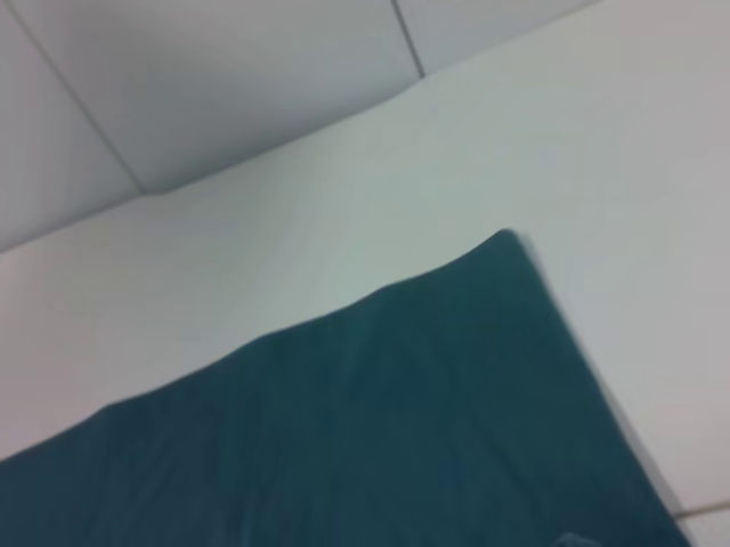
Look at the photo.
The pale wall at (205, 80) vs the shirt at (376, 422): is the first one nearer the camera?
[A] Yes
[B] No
[B]
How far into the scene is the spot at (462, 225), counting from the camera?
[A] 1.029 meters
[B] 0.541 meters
[B]
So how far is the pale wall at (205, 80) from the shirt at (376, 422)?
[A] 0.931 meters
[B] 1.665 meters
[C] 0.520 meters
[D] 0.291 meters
[C]
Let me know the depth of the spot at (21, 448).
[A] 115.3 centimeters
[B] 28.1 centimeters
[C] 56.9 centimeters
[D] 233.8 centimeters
[C]
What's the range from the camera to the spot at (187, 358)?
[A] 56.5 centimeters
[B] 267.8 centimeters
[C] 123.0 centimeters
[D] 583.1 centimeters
[A]
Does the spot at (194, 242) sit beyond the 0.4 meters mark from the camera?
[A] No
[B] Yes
[B]
